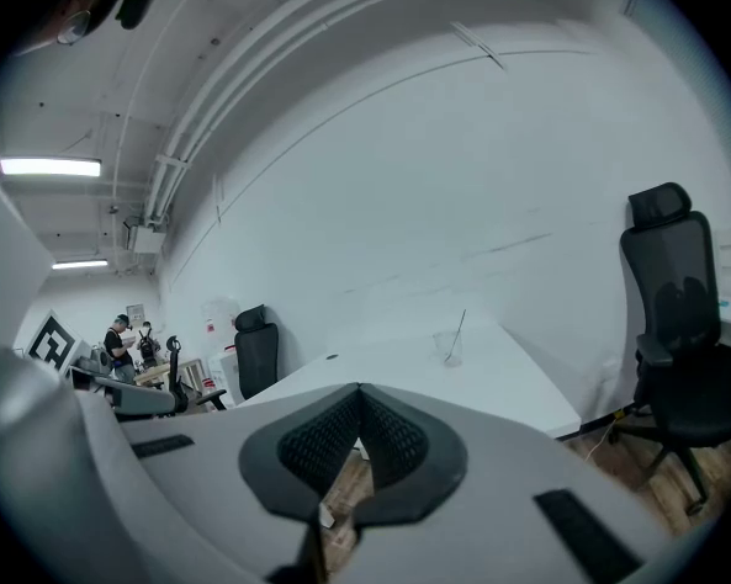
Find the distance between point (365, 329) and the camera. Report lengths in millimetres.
Estimated at 961 mm.
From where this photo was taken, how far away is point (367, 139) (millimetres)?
851 mm from the camera.
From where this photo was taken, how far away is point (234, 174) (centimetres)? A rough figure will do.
137 cm from the camera.
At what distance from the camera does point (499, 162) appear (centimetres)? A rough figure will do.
Somewhere near 62 cm.
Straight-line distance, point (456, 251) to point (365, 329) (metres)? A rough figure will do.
I'd say 0.58 m.
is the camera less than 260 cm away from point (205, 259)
yes
